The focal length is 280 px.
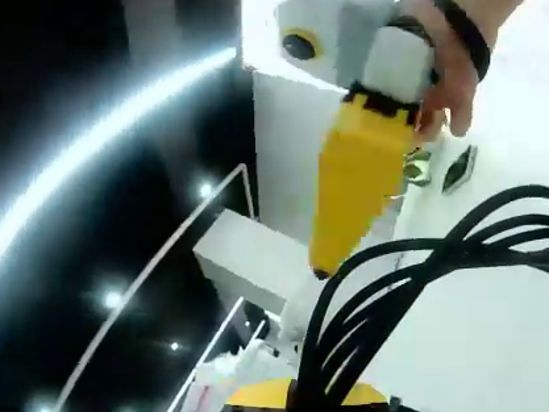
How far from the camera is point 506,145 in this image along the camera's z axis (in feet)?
0.898

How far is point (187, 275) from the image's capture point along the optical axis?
3.668m

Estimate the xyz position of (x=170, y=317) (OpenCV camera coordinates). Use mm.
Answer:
(-1523, 1530, 3533)

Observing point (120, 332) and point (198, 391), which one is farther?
point (120, 332)

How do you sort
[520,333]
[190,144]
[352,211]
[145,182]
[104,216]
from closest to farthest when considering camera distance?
[352,211] < [520,333] < [104,216] < [145,182] < [190,144]

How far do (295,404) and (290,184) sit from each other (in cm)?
390.2

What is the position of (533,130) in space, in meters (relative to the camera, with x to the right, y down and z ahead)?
(0.283, -0.099, 0.201)

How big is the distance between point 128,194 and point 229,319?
3.457 m

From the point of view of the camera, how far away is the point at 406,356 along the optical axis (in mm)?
332

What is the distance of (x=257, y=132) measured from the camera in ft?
11.875

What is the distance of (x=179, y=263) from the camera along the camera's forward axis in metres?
3.448

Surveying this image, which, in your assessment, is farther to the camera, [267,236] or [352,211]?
[267,236]

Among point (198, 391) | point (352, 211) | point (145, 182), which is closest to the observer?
point (352, 211)

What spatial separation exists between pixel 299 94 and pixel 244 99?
799 millimetres

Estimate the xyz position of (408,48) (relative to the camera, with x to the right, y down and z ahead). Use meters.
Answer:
(0.048, -0.062, 0.084)

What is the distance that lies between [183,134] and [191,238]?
4.602ft

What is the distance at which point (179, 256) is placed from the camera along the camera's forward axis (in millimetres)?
3405

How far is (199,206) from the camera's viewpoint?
3210 mm

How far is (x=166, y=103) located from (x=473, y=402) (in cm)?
277.5

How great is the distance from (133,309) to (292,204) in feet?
8.849

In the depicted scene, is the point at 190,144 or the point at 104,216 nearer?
the point at 104,216

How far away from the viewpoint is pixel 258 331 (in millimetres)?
5553

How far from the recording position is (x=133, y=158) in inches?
90.91
